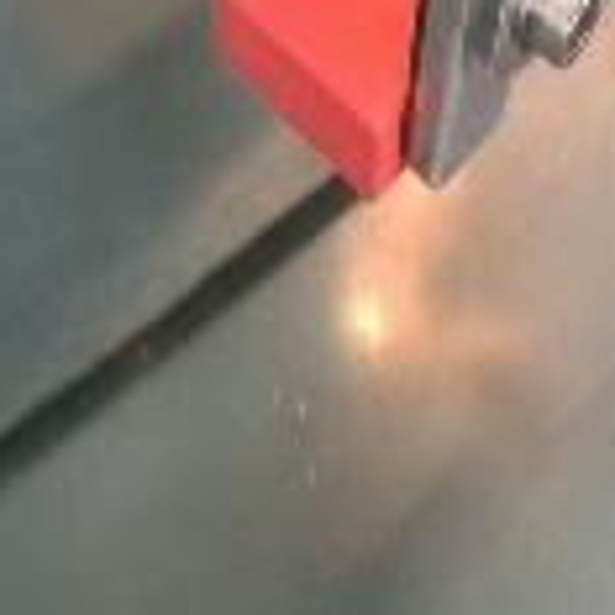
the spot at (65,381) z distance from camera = 9.5 inches
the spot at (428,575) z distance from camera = 9.1 inches
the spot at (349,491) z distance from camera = 9.4 inches
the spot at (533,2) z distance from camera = 4.1 inches
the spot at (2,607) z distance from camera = 8.9 inches
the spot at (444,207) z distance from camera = 11.1 inches
